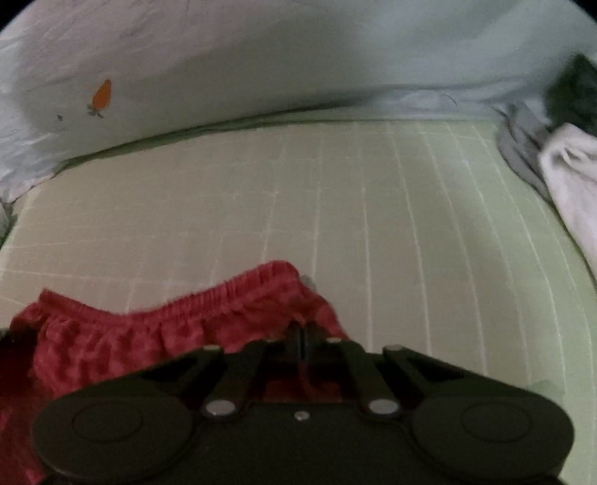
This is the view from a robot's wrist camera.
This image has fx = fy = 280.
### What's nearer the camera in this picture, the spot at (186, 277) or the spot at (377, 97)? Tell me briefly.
The spot at (186, 277) is in front.

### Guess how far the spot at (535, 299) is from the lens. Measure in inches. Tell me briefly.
The camera is 6.5 inches from the spot at (535, 299).

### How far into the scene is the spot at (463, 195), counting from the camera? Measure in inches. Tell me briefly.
About 9.1 inches.

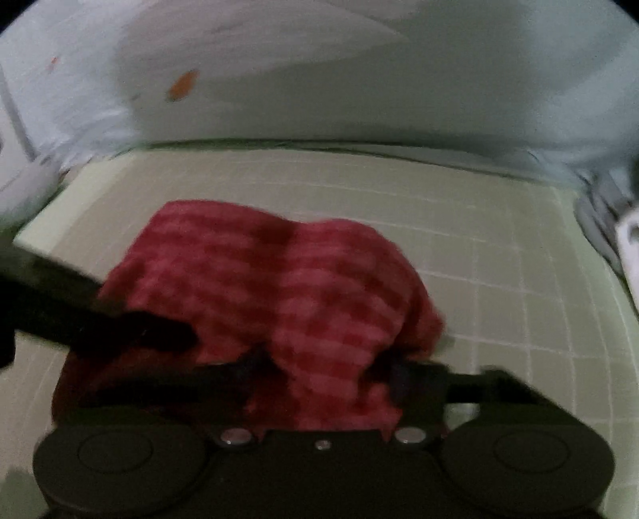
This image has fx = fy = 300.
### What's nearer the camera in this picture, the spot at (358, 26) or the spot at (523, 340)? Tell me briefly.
The spot at (523, 340) is in front.

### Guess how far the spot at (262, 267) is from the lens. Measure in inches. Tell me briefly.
The camera is 6.4 inches from the spot at (262, 267).

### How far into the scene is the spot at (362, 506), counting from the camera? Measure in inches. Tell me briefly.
About 1.5 inches.

